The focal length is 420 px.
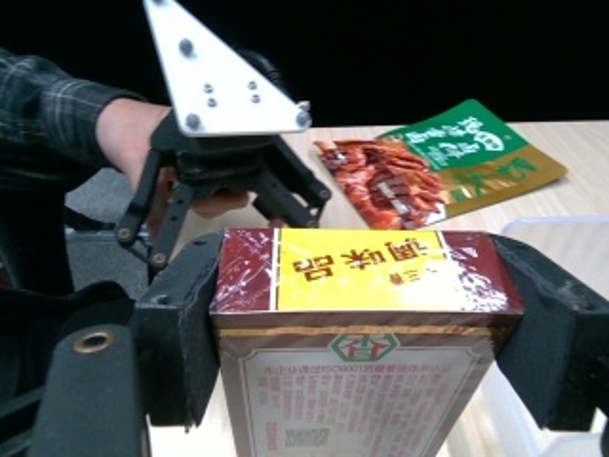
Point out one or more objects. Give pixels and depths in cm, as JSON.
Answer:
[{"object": "box", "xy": [358, 351], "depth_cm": 8.2}]

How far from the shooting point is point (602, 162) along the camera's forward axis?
1.477 ft

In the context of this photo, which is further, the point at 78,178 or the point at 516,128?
the point at 516,128

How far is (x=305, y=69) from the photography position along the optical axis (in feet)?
2.601

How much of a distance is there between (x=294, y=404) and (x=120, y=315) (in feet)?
1.133

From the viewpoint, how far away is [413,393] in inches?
3.66

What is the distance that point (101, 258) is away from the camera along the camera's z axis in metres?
1.216

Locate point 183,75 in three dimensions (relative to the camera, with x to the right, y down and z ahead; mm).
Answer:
(-55, -70, 190)

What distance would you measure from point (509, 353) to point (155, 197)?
0.206 metres

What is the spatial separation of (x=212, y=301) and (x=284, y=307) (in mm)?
14

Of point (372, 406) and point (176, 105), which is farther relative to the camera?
point (176, 105)

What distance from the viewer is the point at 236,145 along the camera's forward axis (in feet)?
0.760

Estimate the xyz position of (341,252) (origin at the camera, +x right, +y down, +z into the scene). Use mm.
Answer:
(8, 5, 84)

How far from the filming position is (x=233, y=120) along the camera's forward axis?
19.3 cm

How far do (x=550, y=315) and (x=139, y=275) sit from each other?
3.963ft

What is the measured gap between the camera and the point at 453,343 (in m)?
0.082

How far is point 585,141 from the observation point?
48.5 centimetres

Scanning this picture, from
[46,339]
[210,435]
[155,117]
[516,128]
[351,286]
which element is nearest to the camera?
[351,286]
